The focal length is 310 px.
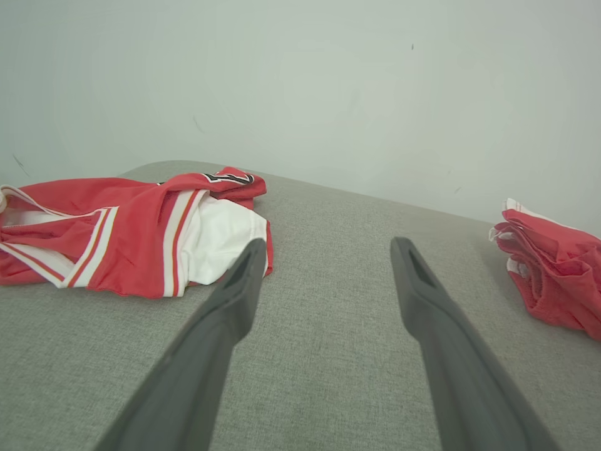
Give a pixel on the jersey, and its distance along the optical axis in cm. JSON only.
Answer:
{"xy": [111, 232], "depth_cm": 25.3}

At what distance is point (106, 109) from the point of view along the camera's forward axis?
68.4cm

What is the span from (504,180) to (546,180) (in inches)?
3.54

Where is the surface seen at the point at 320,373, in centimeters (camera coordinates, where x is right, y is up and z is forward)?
(1.4, -10.6, 21.1)

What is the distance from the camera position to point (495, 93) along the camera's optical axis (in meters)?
0.556

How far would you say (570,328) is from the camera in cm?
26.8

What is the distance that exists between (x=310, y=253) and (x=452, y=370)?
255 mm

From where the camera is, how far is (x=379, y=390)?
204 mm

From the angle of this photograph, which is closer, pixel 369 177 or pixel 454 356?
pixel 454 356

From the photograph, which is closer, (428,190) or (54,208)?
(54,208)

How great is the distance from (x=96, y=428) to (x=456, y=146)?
68.0 centimetres

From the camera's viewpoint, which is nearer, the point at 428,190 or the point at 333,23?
the point at 333,23

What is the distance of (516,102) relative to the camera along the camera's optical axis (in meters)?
0.555

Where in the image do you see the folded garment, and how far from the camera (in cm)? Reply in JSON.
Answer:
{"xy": [581, 281], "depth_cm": 24.4}

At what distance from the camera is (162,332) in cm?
22.5

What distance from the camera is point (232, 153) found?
2.250 feet

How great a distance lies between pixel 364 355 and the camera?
0.225 metres

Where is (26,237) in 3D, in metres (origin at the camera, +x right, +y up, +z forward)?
(-0.231, -0.010, 0.263)

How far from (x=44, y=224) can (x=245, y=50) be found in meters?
0.477
